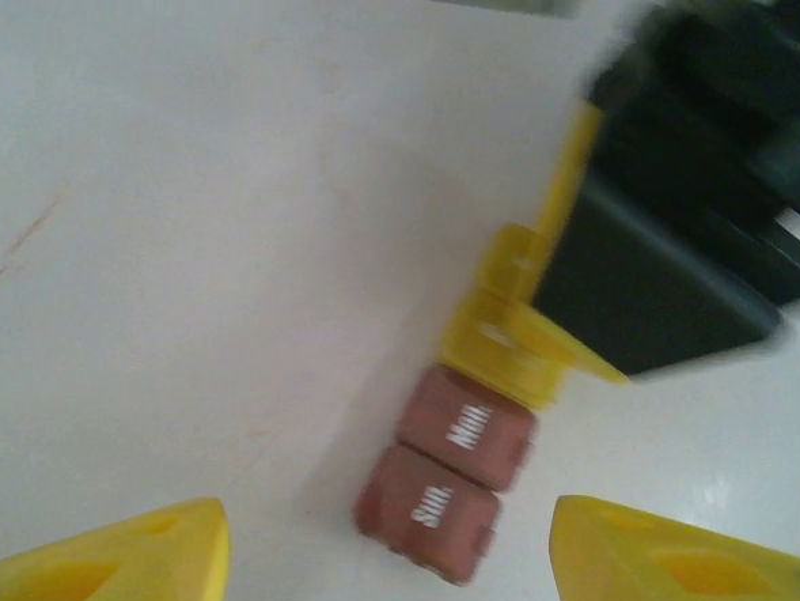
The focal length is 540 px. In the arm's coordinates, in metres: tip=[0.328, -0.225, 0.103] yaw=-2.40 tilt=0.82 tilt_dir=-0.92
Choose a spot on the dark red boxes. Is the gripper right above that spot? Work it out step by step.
Dark red boxes: pixel (448, 469)
Spot straight below the gripper: (368, 526)
Gap right in the picture ≈ 0.025 m
Gap up in the picture ≈ 0.017 m
Picture right, in the arm's axes = (cos(yaw), sin(yaw)) = (cos(-2.40), sin(-2.40)) = (-0.737, -0.675)
Picture up, in the arm's axes = (-sin(yaw), cos(yaw)) = (0.675, -0.737)
Move = gap right × picture right + gap up × picture up = 0.025 × (-0.737, -0.675) + 0.017 × (0.675, -0.737) = (-0.007, -0.029) m
Target = tip + move = (0.328, -0.225) + (-0.007, -0.029) = (0.321, -0.254) m
Distance to move = √((-0.007)² + (-0.029)²) = 0.030 m
Lined up (within 0.02 m)? 0.030 ≥ 0.02, so no
